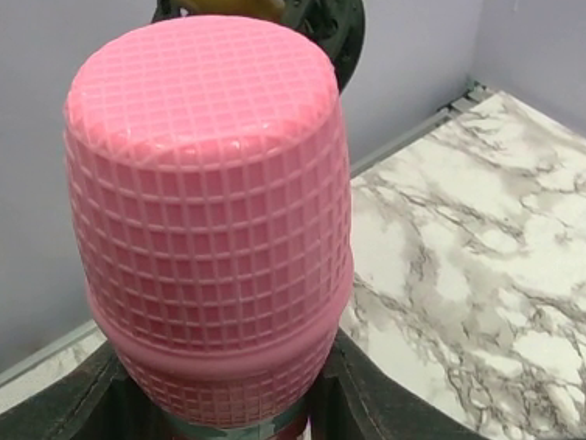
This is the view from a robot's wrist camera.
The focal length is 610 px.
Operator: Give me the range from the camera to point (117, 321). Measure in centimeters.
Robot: 8.7 cm
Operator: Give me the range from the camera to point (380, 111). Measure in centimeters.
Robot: 71.8 cm
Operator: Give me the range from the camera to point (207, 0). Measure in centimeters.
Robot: 25.2 cm
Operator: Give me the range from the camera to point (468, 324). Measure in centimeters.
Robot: 53.6 cm
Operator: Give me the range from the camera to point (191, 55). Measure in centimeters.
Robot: 8.3 cm
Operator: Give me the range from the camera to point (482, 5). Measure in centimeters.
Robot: 73.1 cm
